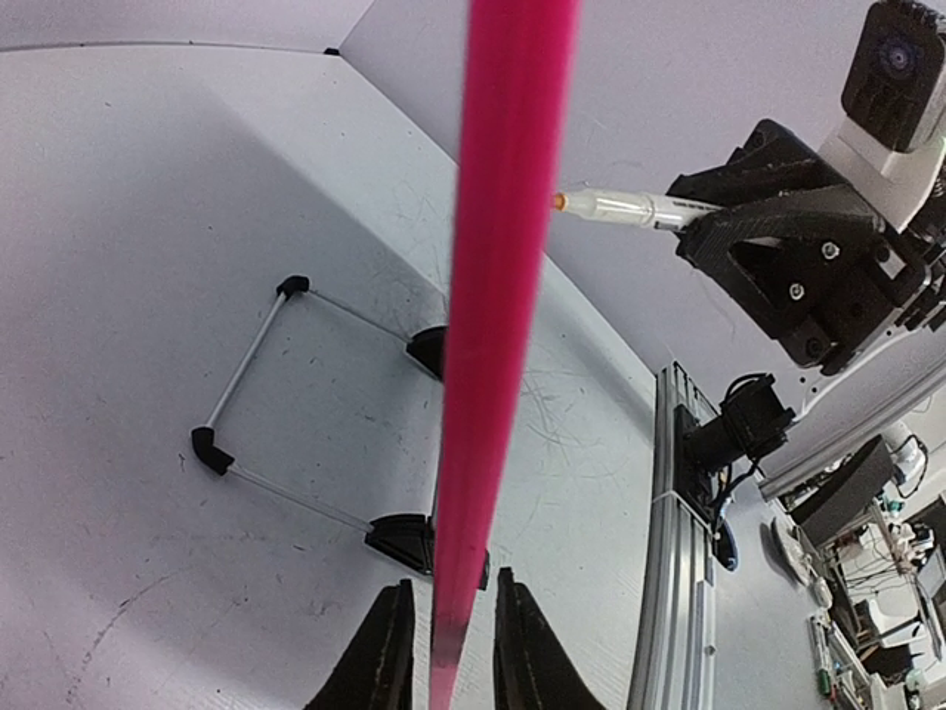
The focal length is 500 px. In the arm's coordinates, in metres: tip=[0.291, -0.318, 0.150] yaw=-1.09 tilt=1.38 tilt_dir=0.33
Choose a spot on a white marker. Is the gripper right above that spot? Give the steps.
White marker: pixel (599, 206)
Spot straight below the gripper: (242, 679)
Offset right in the image ≈ -0.001 m
Offset up in the image ≈ 0.082 m
Image right, in the arm's axes = (cos(yaw), sin(yaw)) = (cos(-1.09), sin(-1.09)) = (0.462, -0.887)
Image up, in the arm's axes = (-sin(yaw), cos(yaw)) = (0.887, 0.462)
Move = offset right × image right + offset up × image up = -0.001 × (0.462, -0.887) + 0.082 × (0.887, 0.462) = (0.072, 0.039) m
Target = tip + move = (0.291, -0.318) + (0.072, 0.039) = (0.363, -0.279) m
Length of the move = √(0.072² + 0.039²) = 0.082 m
Lined up (within 0.02 m)? 0.082 ≥ 0.02, so no
